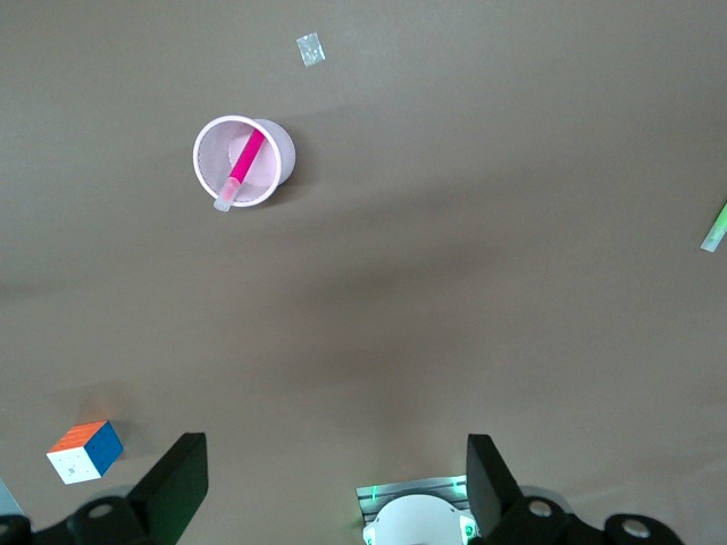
### Of the two, the pink cup @ (244,158) and the colour cube @ (84,451), which is closest to the camera? Answer in a sentence.
Between the pink cup @ (244,158) and the colour cube @ (84,451), the lens is nearest to the pink cup.

### Of the two, point (367,164) and point (510,351), which is closest to the camera? Answer in a sentence.
Between point (367,164) and point (510,351), the lens is nearest to point (367,164).

### Of the two, point (458,169) and point (312,323), which is closest to the camera? Answer in a sentence.
Between point (458,169) and point (312,323), the lens is nearest to point (458,169).

### Of the two, point (94,281) and point (24,23), which is closest to the camera? Answer in a sentence.
Between point (94,281) and point (24,23), the lens is nearest to point (24,23).

### Where along the depth axis is point (699,128), counting from the camera? A rough figure will do. Tell me briefly.
The range from the camera to point (699,128) is 505 mm.

### If you stretched a string from the colour cube @ (84,451) straight to the pink cup @ (244,158), how long would it be? A rough figure will do. Answer in a sentence.
The distance from the colour cube @ (84,451) to the pink cup @ (244,158) is 500 mm.

### Estimate the distance that separates point (510,351) and point (24,23). A rough figure will do. Answer in a sentence.
In the real scene, point (510,351) and point (24,23) are separated by 713 mm, point to point.

